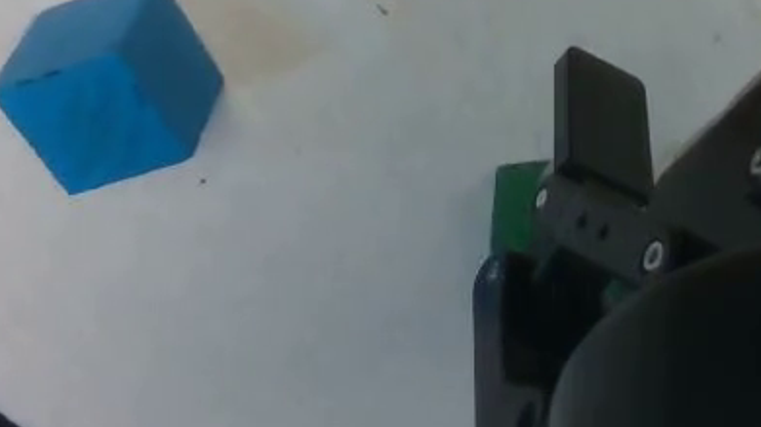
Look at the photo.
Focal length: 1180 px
In a mirrored copy of this image, which would be further right, the green block located at 518,182 or the blue block located at 110,82?
the blue block
To correct an aim that landed on the green block located at 518,182 when the blue block located at 110,82 was the target, which way in the image should it move, right or left?
left
